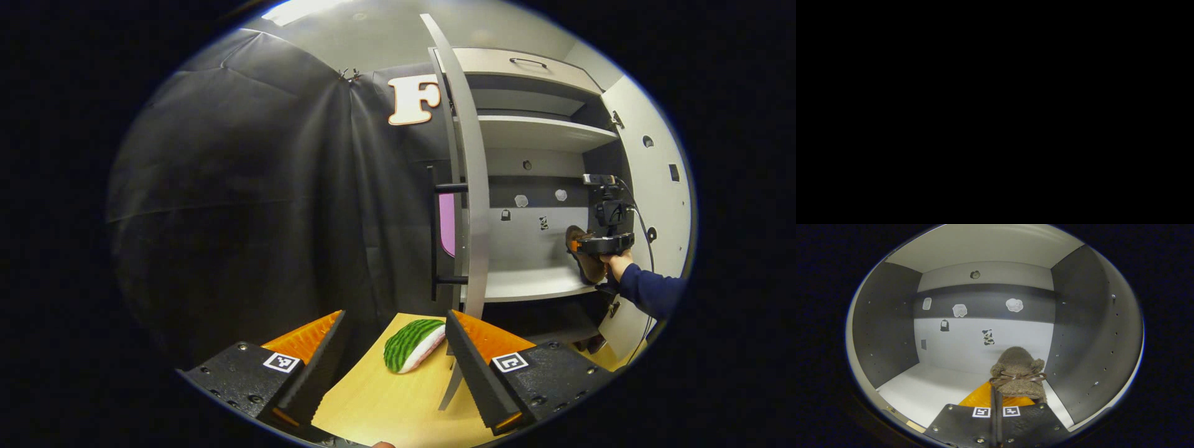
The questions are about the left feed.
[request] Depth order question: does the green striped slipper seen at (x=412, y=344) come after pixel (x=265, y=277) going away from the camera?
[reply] Yes.
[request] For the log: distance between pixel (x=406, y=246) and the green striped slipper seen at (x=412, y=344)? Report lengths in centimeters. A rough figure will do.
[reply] Around 44 cm.
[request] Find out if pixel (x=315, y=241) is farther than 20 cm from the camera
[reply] Yes.
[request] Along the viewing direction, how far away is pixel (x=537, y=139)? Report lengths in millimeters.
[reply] It's 403 mm away.
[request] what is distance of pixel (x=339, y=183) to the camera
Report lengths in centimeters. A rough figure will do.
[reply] I'd estimate 68 cm.
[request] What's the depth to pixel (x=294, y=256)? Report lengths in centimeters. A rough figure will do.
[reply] The depth is 48 cm.
